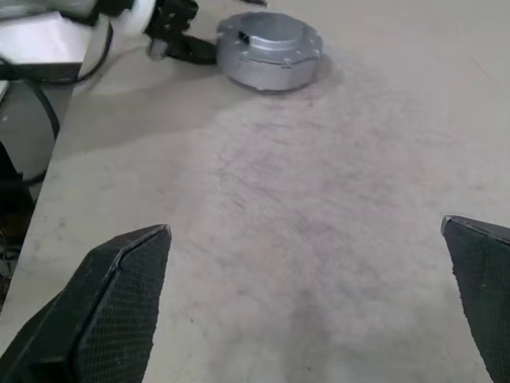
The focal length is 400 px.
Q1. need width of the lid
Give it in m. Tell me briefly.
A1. Roughly 0.088m.

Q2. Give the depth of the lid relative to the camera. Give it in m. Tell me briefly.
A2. Roughly 0.321m.

